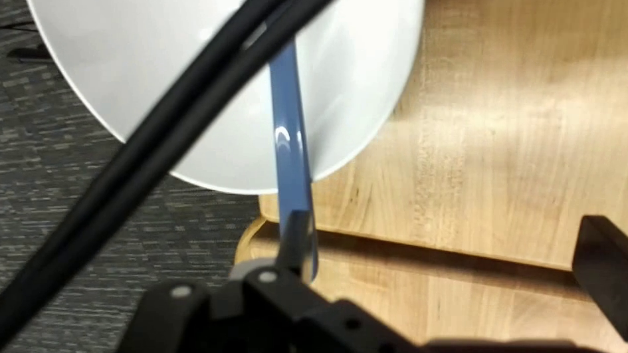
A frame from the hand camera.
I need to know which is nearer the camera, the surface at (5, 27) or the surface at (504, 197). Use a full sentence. Comparing how far the surface at (5, 27) and the surface at (504, 197) are from the camera, the nearer is the surface at (504, 197).
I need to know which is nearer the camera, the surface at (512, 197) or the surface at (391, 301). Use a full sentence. Comparing how far the surface at (512, 197) and the surface at (391, 301) are from the camera, the nearer is the surface at (512, 197).
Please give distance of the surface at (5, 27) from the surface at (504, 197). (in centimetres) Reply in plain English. Straight-line distance, the surface at (5, 27) to the surface at (504, 197): 195.4 centimeters.
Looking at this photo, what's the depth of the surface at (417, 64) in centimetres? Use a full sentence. The distance between the lens and the surface at (417, 64) is 24.7 centimeters.
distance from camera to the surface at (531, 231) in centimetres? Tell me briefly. The surface at (531, 231) is at a depth of 26.0 centimeters.
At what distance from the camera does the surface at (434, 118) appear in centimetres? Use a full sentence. Judging by eye, the surface at (434, 118) is 25.5 centimeters from the camera.
